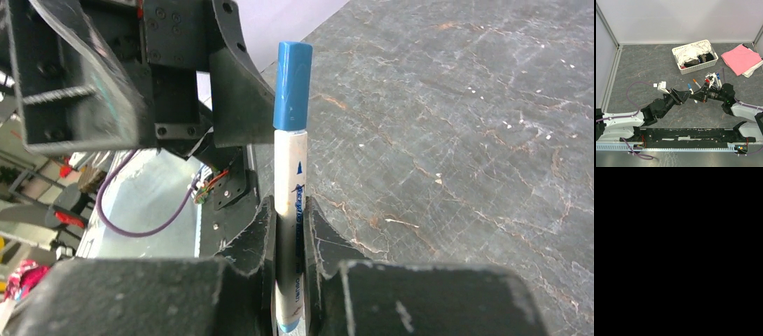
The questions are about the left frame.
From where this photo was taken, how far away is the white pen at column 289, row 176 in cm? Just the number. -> 11.3
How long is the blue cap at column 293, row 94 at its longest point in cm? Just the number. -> 3.0
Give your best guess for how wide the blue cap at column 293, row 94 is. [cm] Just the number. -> 1.1
